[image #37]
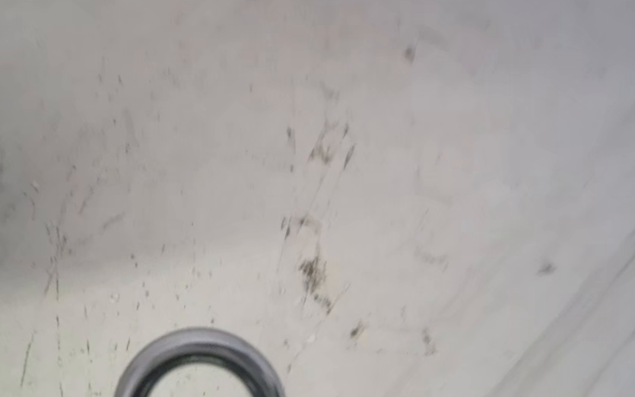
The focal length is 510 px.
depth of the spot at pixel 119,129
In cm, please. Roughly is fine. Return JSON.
{"answer_cm": 23}
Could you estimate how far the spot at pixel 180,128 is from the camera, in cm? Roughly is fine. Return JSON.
{"answer_cm": 25}
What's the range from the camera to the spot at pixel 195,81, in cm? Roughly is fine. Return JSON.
{"answer_cm": 26}
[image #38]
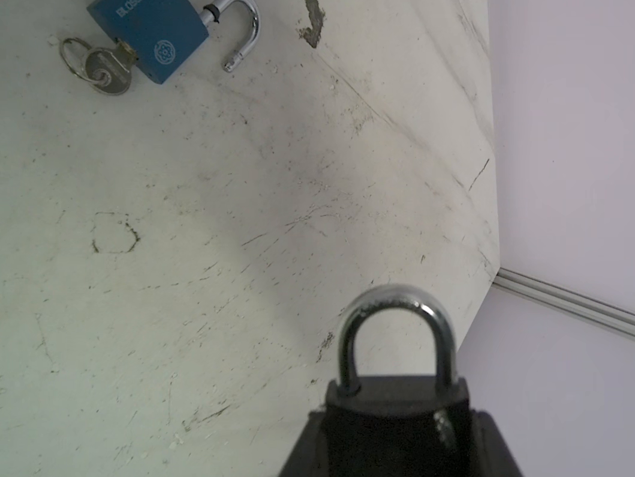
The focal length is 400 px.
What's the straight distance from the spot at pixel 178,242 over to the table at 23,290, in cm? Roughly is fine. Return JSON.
{"answer_cm": 7}
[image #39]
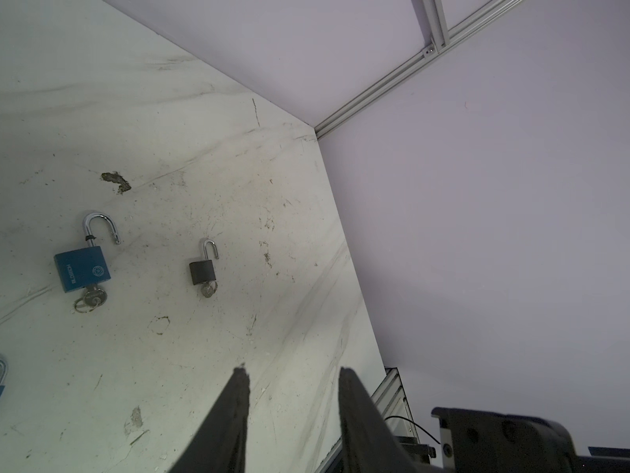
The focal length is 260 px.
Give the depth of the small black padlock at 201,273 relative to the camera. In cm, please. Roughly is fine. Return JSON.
{"answer_cm": 35}
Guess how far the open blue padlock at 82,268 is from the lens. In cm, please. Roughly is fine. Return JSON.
{"answer_cm": 24}
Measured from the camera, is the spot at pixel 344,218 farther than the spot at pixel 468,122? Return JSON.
{"answer": true}
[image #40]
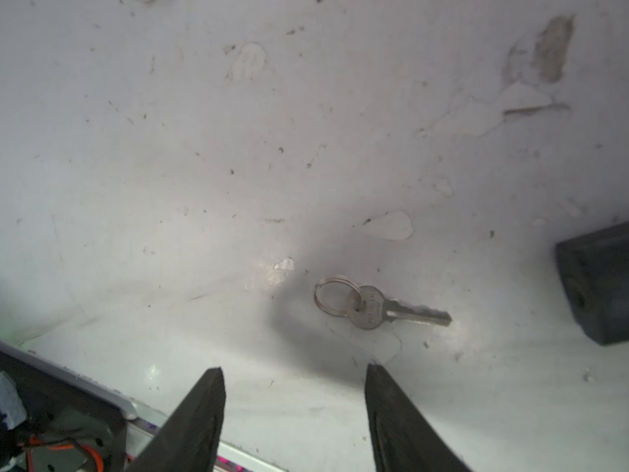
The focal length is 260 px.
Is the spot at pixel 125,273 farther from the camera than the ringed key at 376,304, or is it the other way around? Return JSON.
{"answer": "spot at pixel 125,273"}
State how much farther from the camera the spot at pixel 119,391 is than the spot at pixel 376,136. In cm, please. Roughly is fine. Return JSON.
{"answer_cm": 5}
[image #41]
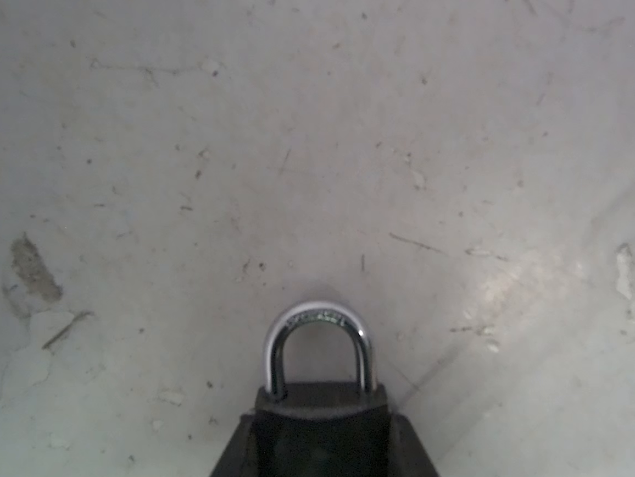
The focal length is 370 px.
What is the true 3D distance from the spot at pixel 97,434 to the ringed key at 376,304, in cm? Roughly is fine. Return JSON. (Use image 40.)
{"answer_cm": 18}
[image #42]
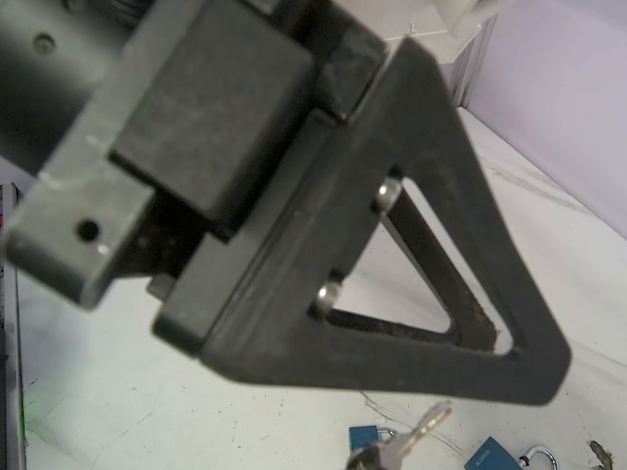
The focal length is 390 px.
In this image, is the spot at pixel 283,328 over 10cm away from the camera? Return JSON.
{"answer": false}
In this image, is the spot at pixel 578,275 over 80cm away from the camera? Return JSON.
{"answer": false}
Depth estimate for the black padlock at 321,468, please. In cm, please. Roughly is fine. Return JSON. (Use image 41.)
{"answer_cm": 9}
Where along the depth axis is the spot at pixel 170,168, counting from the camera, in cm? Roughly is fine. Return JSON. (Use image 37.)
{"answer_cm": 24}
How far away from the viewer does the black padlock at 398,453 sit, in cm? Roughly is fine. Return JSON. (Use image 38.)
{"answer_cm": 8}
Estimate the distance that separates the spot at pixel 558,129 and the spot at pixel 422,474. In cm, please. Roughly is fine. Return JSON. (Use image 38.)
{"answer_cm": 56}
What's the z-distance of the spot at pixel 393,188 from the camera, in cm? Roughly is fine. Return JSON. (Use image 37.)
{"answer_cm": 30}
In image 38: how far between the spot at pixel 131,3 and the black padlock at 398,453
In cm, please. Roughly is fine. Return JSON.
{"answer_cm": 19}
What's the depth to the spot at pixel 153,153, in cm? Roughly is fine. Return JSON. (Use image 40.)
{"answer_cm": 12}
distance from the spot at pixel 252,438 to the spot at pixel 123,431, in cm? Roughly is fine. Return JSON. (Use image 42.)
{"answer_cm": 11}
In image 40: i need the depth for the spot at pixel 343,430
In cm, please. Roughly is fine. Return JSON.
{"answer_cm": 13}
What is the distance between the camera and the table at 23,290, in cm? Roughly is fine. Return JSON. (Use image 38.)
{"answer_cm": 21}
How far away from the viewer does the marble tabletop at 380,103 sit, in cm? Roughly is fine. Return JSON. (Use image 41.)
{"answer_cm": 8}
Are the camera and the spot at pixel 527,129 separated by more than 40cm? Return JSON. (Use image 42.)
{"answer": true}
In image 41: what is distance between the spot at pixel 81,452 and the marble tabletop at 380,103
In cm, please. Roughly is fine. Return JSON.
{"answer_cm": 12}
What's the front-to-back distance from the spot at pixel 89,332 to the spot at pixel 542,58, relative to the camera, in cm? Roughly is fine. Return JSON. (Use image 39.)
{"answer_cm": 36}
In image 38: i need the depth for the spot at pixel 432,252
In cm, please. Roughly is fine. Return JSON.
{"answer_cm": 50}
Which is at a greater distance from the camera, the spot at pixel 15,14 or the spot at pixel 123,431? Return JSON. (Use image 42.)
{"answer": "spot at pixel 123,431"}
